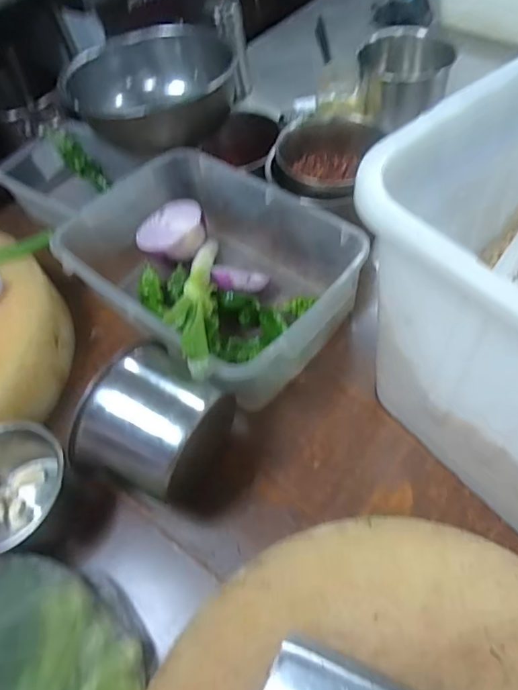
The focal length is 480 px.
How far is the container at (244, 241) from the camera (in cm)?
64.8
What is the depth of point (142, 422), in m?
0.46
